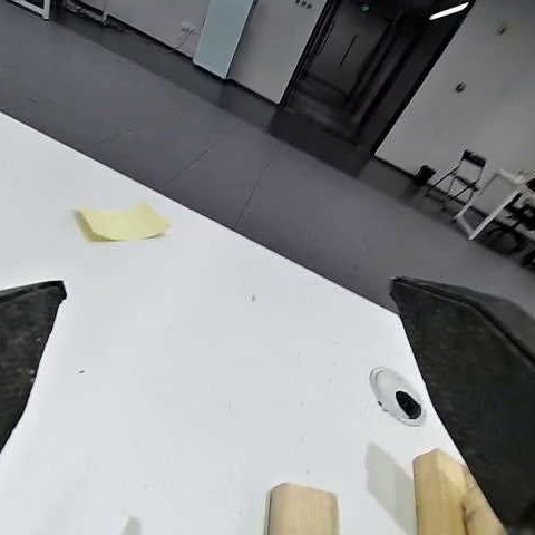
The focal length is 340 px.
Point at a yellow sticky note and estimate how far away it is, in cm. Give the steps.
Position in the image: (137, 222)
Edge pixels: (87, 225), (166, 219)
Apparent span = √((166 - 87)² + (225 - 219)²) = 79 px
Real span ≈ 8.4 cm
Distance from the camera = focal length · real span / apparent span = 340 · 8.4 / 79 = 36.2 cm
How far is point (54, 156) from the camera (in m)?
0.40
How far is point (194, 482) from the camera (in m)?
0.20
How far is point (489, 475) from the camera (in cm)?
6.2
